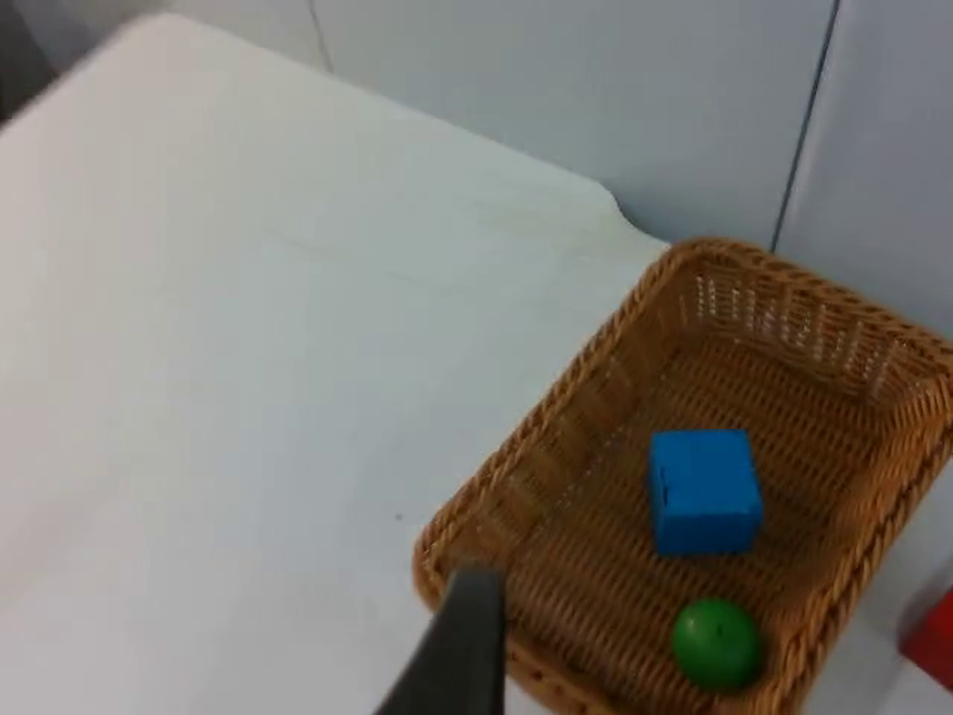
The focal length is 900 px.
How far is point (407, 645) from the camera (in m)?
0.507
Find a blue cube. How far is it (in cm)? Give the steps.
Position in the image: (703, 483)
Edges: (702, 431), (708, 553)
Size in pixels = sqrt((708 - 702)^2 + (553 - 431)^2) = 122 px
True size: about 6.8 cm
Depth = focal length * true size / size in pixels = 900 * 6.8 / 122 = 50.2 cm
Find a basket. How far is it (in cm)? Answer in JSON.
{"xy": [730, 338], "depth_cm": 58.8}
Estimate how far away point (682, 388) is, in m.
0.570
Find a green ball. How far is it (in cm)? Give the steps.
Position in the image: (716, 639)
Edges: (672, 645), (761, 645)
Size in pixels = 761 - 672 = 89 px
True size: about 4.2 cm
Depth = focal length * true size / size in pixels = 900 * 4.2 / 89 = 42.5 cm
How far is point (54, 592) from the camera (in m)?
0.544
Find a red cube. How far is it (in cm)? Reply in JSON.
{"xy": [928, 647], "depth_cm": 45.4}
